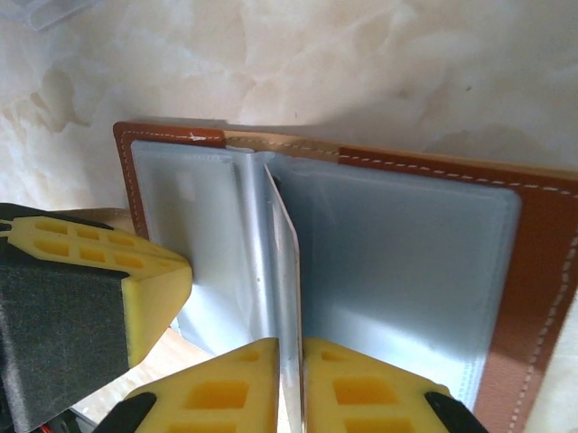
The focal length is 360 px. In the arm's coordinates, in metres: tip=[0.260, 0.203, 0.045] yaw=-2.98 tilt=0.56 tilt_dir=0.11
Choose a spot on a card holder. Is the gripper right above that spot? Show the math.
Card holder: at (542, 271)
Spot straight below the gripper: (340, 293)
Error right in the picture ≈ 0.051 m
Error up in the picture ≈ 0.024 m
Picture right, in the arm's axes = (cos(yaw), sin(yaw)) = (cos(-2.98), sin(-2.98)) = (-0.987, -0.161)
Picture up, in the arm's axes = (-sin(yaw), cos(yaw)) = (0.161, -0.987)
Move = error right · picture right + error up · picture up = 0.051 · (-0.987, -0.161) + 0.024 · (0.161, -0.987) = (-0.046, -0.032) m
Target = tip + move = (0.260, 0.203) + (-0.046, -0.032) = (0.214, 0.171) m
Length of the move = √((-0.046)² + (-0.032)²) = 0.056 m
Lined up (within 0.02 m)? 0.056 ≥ 0.02, so no
